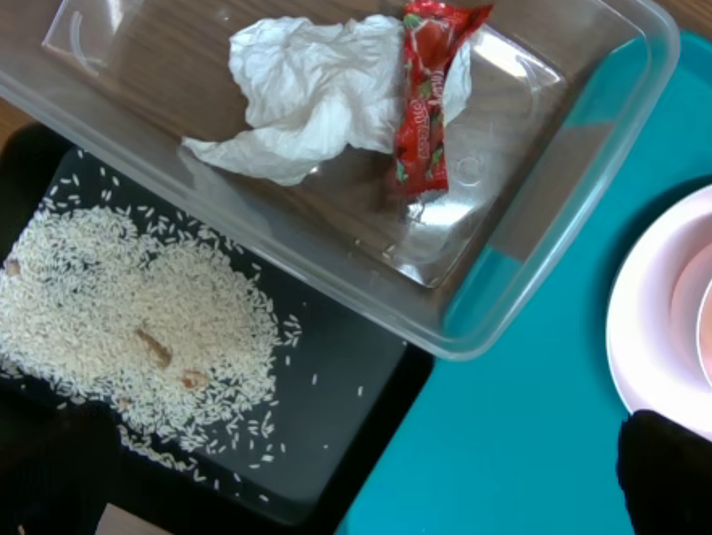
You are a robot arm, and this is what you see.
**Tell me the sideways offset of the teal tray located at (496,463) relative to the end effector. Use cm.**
8.4 centimeters to the right.

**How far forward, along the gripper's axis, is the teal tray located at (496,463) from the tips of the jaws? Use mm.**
About 182 millimeters.

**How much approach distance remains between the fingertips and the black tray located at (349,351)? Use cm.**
About 20.6 centimeters.

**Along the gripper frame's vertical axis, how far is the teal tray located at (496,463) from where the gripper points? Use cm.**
21.5 centimeters down.

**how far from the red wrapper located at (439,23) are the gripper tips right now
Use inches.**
About 10.3 inches.

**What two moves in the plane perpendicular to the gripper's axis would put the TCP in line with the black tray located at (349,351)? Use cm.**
1.5 centimeters to the left, 14.0 centimeters down.

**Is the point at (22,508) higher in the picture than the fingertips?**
No.

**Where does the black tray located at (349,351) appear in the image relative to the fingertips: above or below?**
Above.

